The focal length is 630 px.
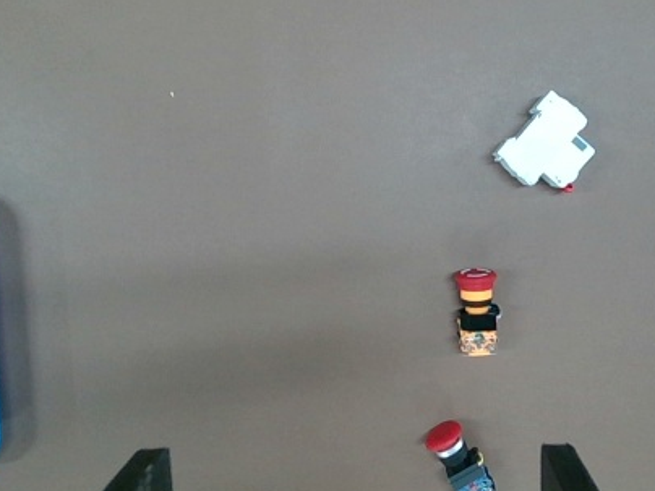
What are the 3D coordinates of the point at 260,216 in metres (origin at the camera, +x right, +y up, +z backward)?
(-0.062, 0.028, -0.604)

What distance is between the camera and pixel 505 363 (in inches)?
23.30

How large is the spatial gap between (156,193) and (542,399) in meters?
0.419

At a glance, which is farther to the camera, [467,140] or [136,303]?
[136,303]

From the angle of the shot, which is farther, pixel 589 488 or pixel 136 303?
pixel 136 303

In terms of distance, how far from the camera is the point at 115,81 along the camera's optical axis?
0.607m

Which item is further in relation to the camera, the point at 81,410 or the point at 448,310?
the point at 81,410

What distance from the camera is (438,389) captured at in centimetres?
60.2

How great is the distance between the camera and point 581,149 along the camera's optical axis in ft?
1.775

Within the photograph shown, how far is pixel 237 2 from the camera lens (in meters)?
0.586

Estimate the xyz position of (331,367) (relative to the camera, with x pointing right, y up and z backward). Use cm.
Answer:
(0.5, -11.7, -61.1)

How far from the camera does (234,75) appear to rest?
23.35 inches

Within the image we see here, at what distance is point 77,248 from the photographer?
2.061ft

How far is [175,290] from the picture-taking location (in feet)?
2.037

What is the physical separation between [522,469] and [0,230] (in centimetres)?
55.5

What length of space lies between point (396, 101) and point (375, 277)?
6.58 inches

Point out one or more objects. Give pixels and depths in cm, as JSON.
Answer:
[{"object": "white breaker", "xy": [543, 143], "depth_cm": 53.3}, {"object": "red-capped yellow switch", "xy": [475, 310], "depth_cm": 56.5}]

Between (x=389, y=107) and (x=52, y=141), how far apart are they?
1.051 feet
